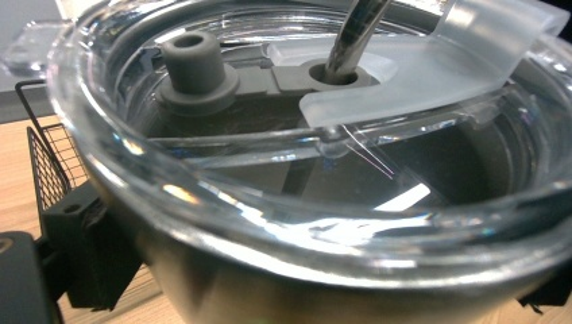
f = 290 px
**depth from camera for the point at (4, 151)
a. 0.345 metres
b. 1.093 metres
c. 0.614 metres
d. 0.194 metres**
a

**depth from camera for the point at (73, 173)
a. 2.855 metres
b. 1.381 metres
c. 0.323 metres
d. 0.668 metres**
c

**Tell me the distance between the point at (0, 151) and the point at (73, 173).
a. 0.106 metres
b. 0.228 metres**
a

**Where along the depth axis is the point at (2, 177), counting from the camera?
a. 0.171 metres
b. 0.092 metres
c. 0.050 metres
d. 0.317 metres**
d

